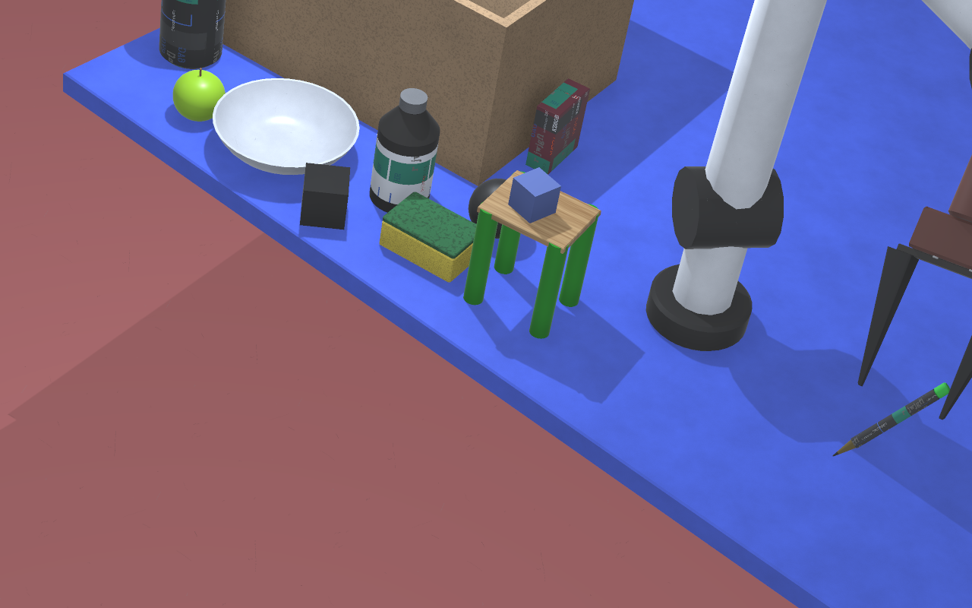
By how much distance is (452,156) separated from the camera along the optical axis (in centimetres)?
237.4

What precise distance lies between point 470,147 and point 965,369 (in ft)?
2.572

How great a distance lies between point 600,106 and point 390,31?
0.321 m

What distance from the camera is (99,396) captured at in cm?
322.6

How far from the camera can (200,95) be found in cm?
235.0

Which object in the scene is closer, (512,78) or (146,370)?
(512,78)

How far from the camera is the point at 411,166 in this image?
7.445ft

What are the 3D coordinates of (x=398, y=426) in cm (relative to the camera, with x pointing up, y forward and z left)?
(-19.4, 327.0, 13.9)

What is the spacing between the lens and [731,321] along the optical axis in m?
2.206

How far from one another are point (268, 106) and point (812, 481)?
30.65 inches

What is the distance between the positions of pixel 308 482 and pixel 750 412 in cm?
114.9

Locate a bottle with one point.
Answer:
(404, 151)

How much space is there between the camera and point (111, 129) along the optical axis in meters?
3.729

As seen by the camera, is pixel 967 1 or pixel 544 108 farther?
pixel 544 108

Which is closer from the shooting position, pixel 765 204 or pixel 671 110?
pixel 765 204

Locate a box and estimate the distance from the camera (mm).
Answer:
(557,126), 2361 mm

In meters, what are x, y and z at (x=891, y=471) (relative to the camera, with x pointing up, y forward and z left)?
(-0.172, 2.119, -0.416)

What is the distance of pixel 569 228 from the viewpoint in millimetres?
2135

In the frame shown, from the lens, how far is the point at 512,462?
3.248 m
